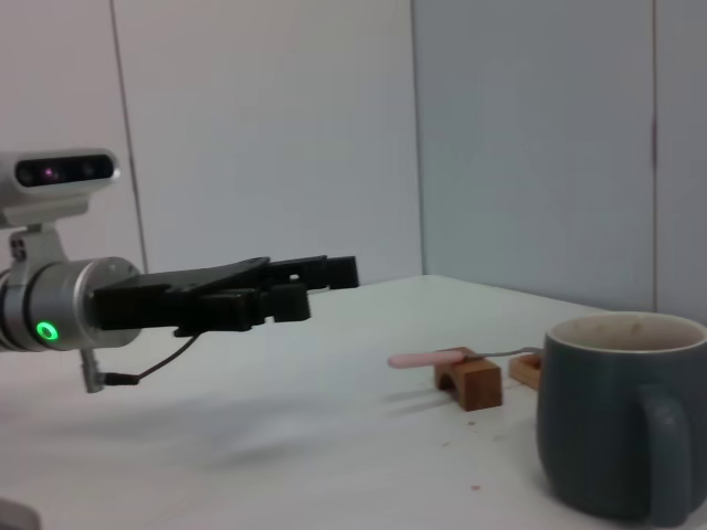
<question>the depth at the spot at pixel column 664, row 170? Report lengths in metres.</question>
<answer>0.669 m</answer>
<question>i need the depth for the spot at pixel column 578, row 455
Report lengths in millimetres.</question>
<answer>334 mm</answer>
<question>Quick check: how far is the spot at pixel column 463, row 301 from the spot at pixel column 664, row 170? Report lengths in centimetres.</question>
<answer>28.0 cm</answer>
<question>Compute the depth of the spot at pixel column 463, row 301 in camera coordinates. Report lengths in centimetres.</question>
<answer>84.0 cm</answer>
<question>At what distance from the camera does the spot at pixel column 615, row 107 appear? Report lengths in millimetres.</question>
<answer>700 mm</answer>
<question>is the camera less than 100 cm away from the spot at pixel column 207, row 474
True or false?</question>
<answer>True</answer>
